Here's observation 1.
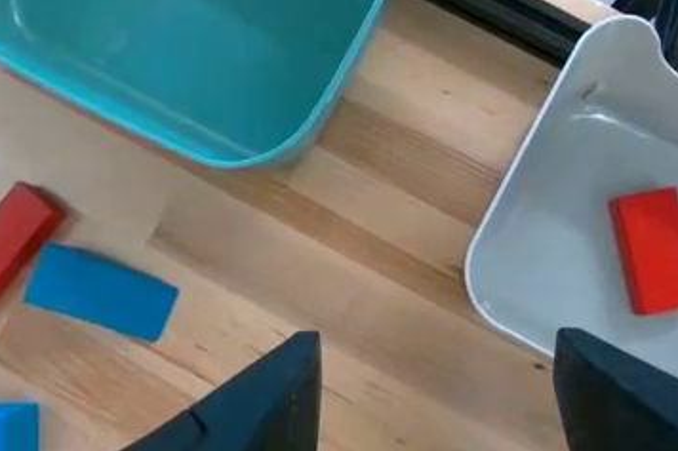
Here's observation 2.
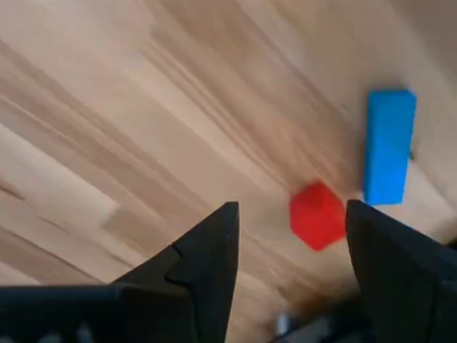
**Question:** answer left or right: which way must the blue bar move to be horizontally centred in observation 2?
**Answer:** left

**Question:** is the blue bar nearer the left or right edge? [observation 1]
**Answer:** left

